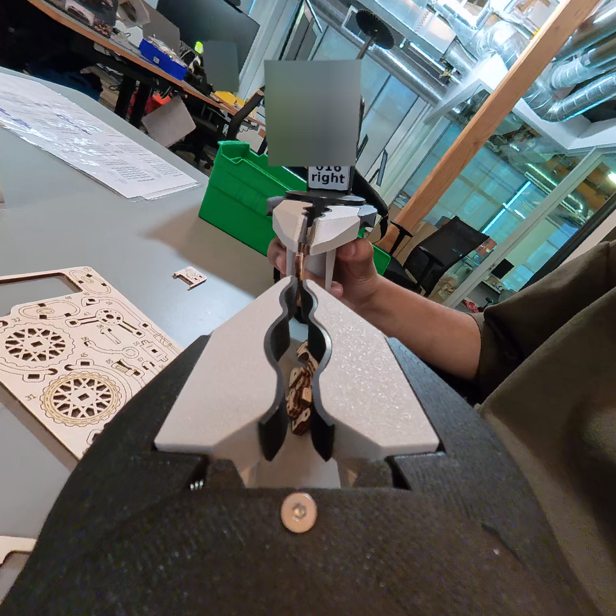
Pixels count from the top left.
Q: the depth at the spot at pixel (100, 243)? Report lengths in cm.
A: Approximately 25.8 centimeters.
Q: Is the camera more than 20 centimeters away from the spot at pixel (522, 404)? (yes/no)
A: Yes.
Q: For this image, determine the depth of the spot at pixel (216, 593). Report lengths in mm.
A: Approximately 41 millimeters.
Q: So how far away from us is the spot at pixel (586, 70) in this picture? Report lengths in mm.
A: Approximately 2557 millimeters.
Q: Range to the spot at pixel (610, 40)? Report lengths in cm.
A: Approximately 207.3 centimeters.
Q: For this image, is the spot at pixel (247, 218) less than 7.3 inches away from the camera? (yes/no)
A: No.
